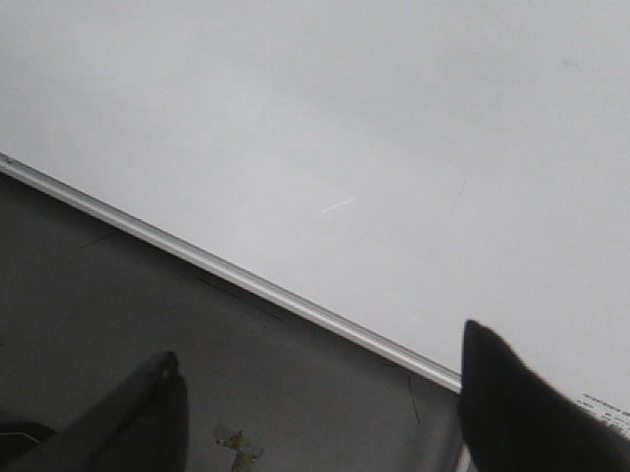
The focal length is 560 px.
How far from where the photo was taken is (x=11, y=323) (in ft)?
3.608

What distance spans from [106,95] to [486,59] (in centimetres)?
27.7

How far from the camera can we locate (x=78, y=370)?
3.529 ft

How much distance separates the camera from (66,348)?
109.1cm

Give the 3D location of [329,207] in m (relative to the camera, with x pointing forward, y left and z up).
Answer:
(0.415, -0.011, 0.022)

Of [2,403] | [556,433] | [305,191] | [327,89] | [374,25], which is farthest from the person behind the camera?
[2,403]

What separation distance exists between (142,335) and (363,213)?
830 mm

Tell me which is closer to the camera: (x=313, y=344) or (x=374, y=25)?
(x=374, y=25)

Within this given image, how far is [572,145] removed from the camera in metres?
0.342

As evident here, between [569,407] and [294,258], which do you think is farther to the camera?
[294,258]

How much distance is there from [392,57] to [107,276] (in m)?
0.956

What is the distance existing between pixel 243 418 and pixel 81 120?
0.763 m

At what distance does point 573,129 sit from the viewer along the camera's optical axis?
338 mm

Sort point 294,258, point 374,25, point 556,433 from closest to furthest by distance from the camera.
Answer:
point 556,433, point 374,25, point 294,258

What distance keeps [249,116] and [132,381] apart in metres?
0.323

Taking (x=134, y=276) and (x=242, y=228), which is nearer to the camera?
(x=242, y=228)

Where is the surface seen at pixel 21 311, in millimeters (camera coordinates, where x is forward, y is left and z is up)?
(1111, 578, -148)

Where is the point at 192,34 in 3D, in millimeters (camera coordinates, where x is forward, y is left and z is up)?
(383, 83, 137)

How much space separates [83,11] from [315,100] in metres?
0.178

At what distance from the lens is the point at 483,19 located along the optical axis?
324 mm

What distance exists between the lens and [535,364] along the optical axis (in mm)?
427

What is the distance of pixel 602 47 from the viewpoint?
1.027 feet

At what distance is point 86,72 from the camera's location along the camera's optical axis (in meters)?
0.422
